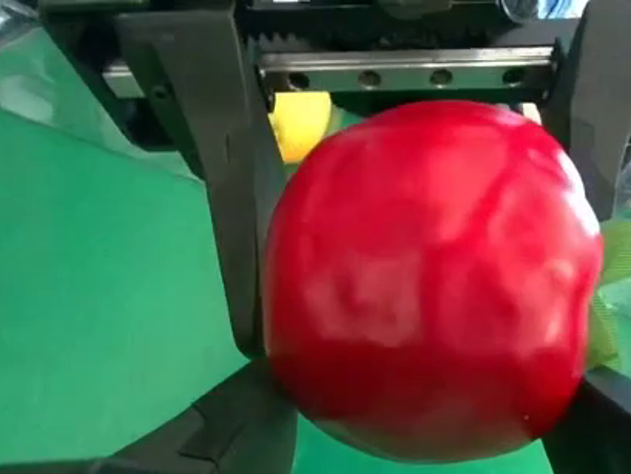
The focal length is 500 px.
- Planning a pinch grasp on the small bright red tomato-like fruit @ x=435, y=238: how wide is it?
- 0.053 m
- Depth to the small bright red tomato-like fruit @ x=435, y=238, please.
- 0.072 m
